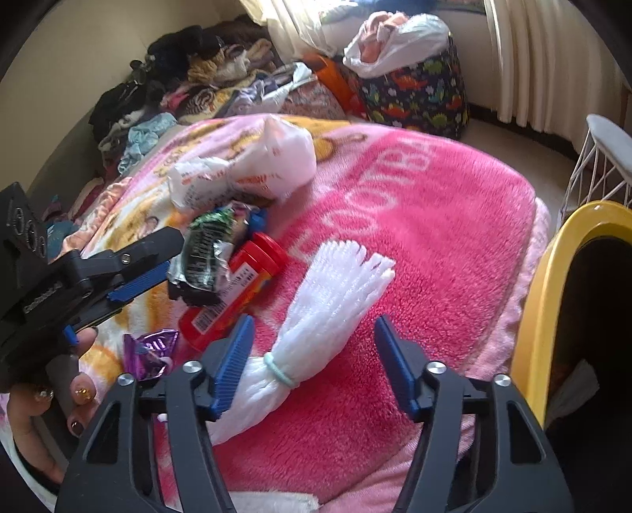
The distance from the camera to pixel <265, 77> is 130 cm.
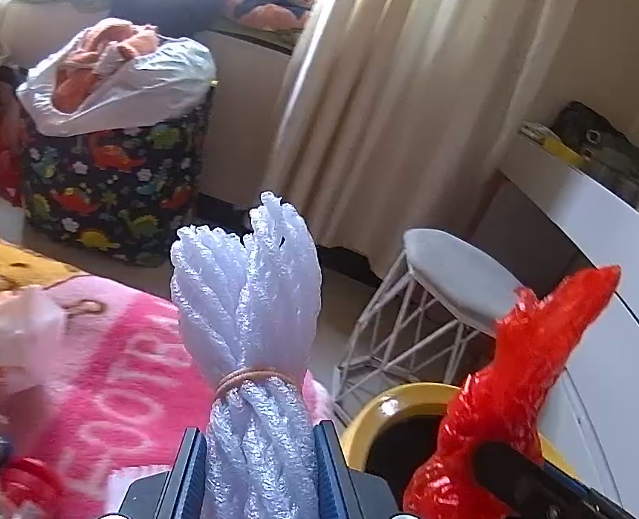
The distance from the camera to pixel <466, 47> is 116 cm.
